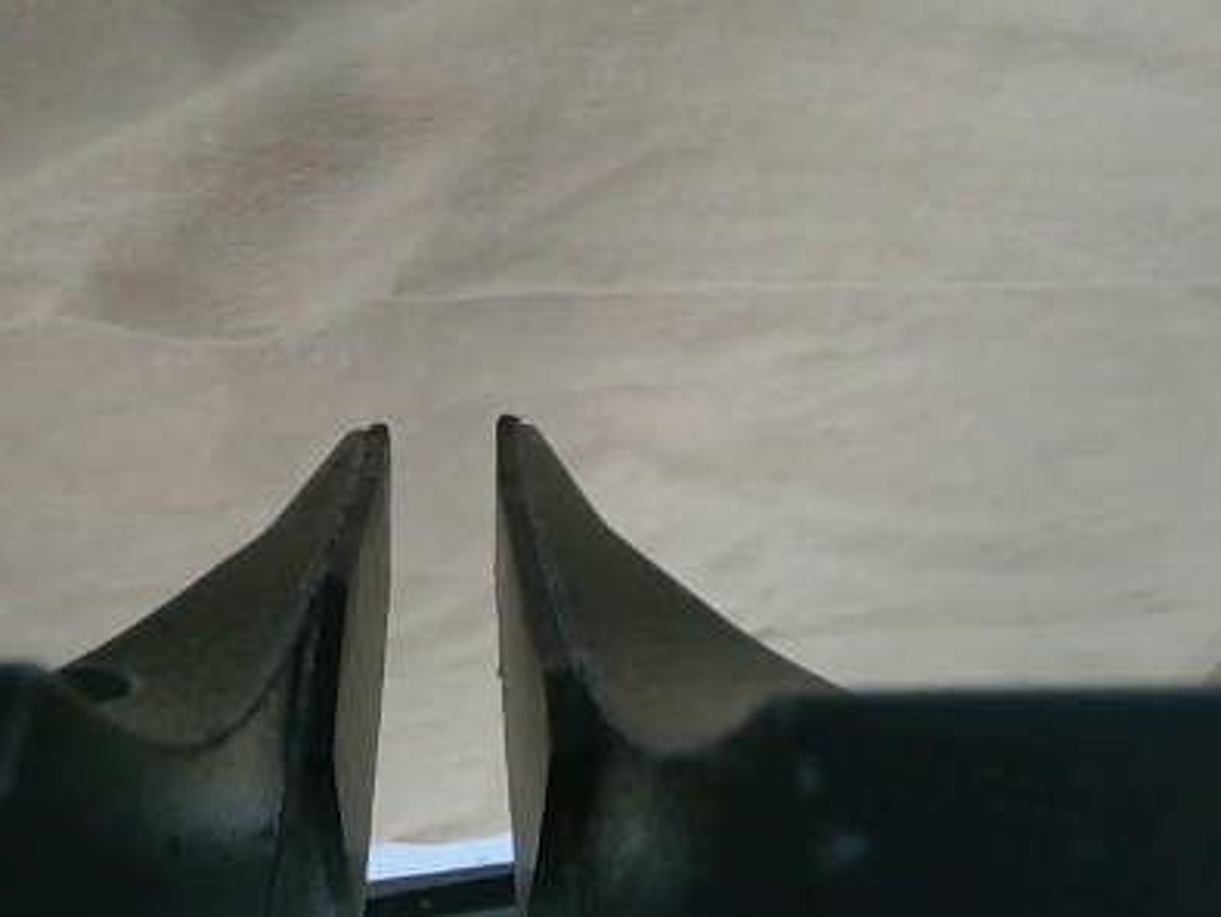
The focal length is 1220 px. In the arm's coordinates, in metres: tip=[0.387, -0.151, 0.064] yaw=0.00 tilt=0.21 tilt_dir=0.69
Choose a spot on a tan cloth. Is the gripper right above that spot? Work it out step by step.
Tan cloth: at (66, 51)
Going straight down, the gripper lands at: (383, 187)
Gap right in the picture: about -0.039 m
Gap up in the picture: about 0.036 m
Picture right, in the arm's axes = (cos(yaw), sin(yaw)) = (cos(0.00), sin(0.00)) = (1.000, 0.000)
Picture up, in the arm's axes = (-sin(yaw), cos(yaw)) = (0.000, 1.000)
Move = gap right * picture right + gap up * picture up = -0.039 * (1.000, 0.000) + 0.036 * (0.000, 1.000) = (-0.039, 0.036) m
Goal = tip + move = (0.387, -0.151) + (-0.039, 0.036) = (0.348, -0.115) m
Length of the move = sqrt((-0.039)^2 + 0.036^2) = 0.053 m
Lined up (within 0.02 m)? 0.053 >= 0.02, so no
